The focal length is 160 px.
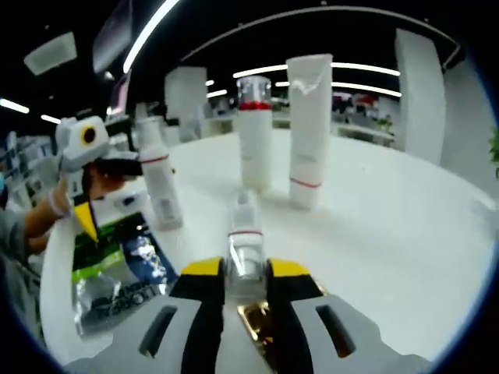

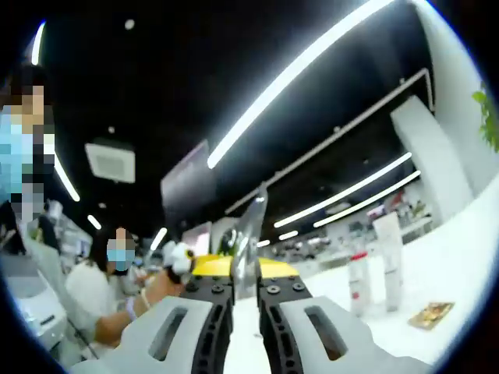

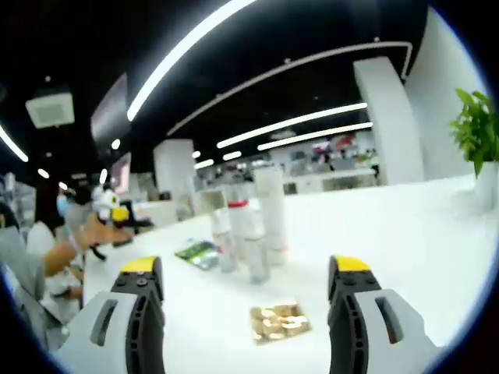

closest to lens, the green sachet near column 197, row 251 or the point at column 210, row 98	the green sachet near column 197, row 251
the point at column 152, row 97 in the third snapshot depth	2562 mm
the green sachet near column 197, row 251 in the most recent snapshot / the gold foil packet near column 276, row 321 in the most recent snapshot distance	304 mm
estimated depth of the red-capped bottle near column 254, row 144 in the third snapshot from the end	214 mm
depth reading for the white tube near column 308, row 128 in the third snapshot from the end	161 mm
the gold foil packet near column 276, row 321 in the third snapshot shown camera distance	143 mm
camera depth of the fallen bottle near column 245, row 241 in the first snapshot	122 mm
